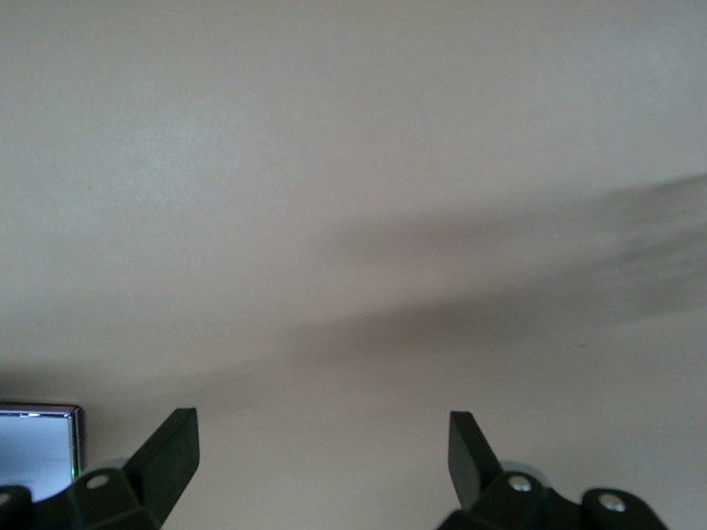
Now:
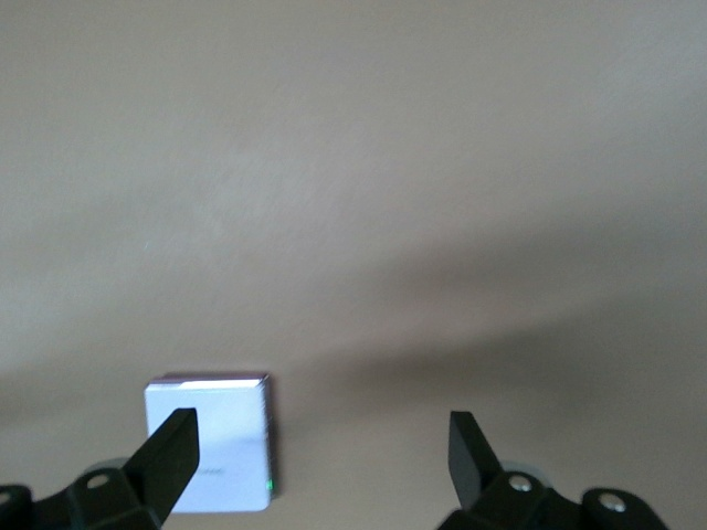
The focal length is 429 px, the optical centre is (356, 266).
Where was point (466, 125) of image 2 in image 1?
[239, 242]
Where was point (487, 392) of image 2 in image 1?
[247, 436]
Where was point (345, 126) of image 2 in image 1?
[144, 231]
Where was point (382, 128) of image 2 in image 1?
[174, 236]
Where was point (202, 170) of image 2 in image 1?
[26, 250]
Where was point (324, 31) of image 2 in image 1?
[129, 154]
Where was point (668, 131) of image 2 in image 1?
[387, 265]
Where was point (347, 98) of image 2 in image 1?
[146, 209]
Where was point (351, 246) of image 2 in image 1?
[147, 322]
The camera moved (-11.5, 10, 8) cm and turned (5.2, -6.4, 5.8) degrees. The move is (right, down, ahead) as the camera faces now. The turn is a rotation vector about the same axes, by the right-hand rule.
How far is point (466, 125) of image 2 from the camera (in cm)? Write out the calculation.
Match in image 1: (239, 242)
Lens distortion: small
Corrected for the turn = (239, 242) rotated by (-5.2, 6.4, -5.8) degrees = (289, 290)
Shift in x = 289 − 466 = -177 px
Pixels from centre = 289 − 356 = -67 px
Depth = (focal length × move right − pixels from centre × move ahead) ÷ shift = (429 × (-11.5) − (-67) × 8) ÷ (-177) = (-4933.5 − (-536)) ÷ (-177) = -4397.5 ÷ (-177) = 24.8 cm
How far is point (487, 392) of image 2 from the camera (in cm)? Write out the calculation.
Match in image 1: (247, 436)
Lens distortion: small
Corrected for the turn = (247, 436) rotated by (-5.2, 6.4, -5.8) degrees = (313, 487)
Shift in x = 313 − 487 = -174 px
Pixels from centre = 313 − 356 = -43 px
Depth = (focal length × move right − pixels from centre × move ahead) ÷ shift = (429 × (-11.5) − (-43) × 8) ÷ (-174) = (-4933.5 − (-344)) ÷ (-174) = -4589.5 ÷ (-174) = 26.4 cm
